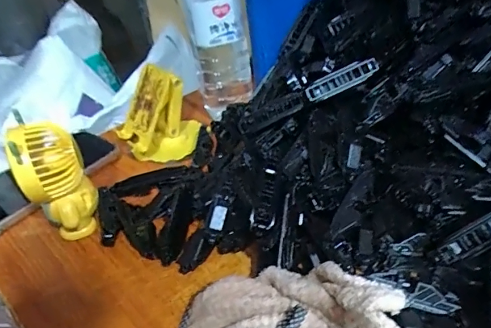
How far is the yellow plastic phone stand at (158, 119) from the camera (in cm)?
47.8
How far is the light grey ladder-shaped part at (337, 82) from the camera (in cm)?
41.4
